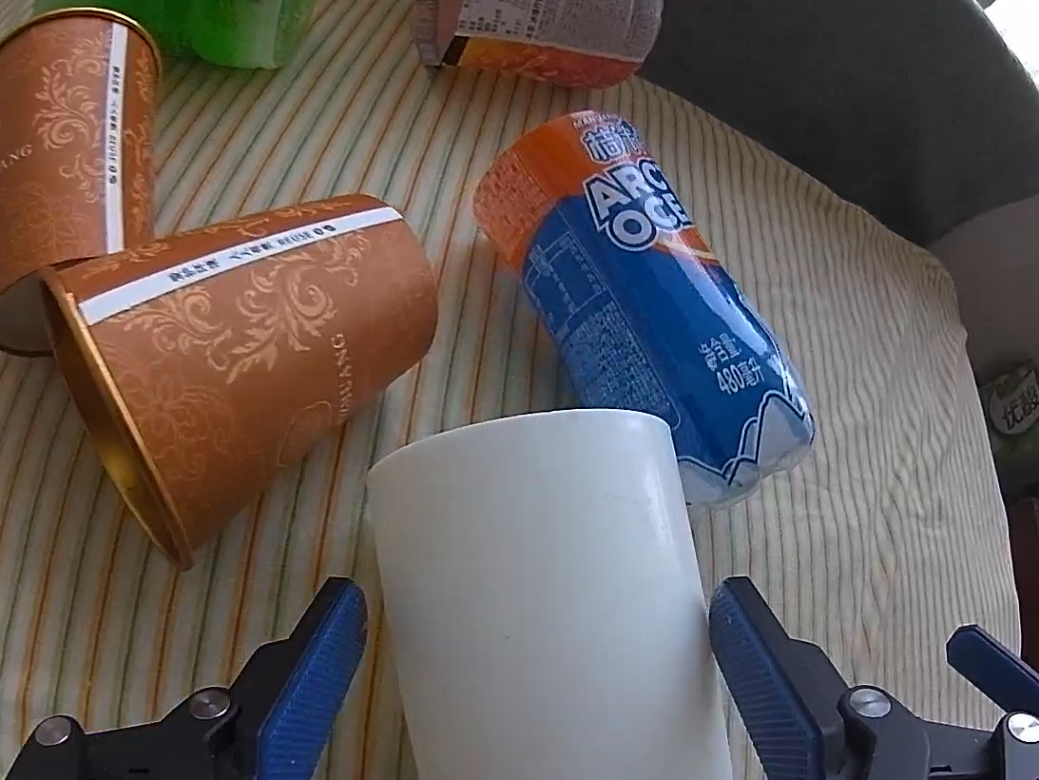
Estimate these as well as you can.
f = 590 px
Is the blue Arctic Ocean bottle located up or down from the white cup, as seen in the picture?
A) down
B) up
B) up
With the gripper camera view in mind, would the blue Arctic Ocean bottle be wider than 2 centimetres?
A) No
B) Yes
B) Yes
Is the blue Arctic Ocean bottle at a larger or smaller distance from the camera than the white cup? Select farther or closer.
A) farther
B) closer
A) farther
